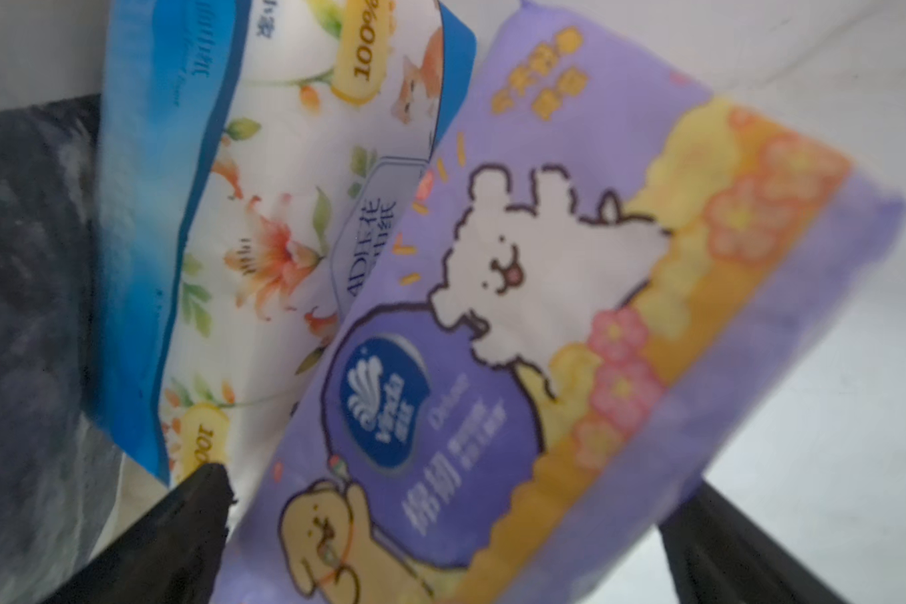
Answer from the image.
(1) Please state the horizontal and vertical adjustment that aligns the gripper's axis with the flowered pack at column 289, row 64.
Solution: Move the gripper 3.2 centimetres to the left and 7.7 centimetres up.
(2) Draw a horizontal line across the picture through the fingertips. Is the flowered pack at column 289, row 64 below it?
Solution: No.
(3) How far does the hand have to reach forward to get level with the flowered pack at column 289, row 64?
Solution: Approx. 3.4 centimetres.
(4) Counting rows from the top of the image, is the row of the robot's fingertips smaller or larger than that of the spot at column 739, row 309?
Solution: The row number is larger for the robot's fingertips.
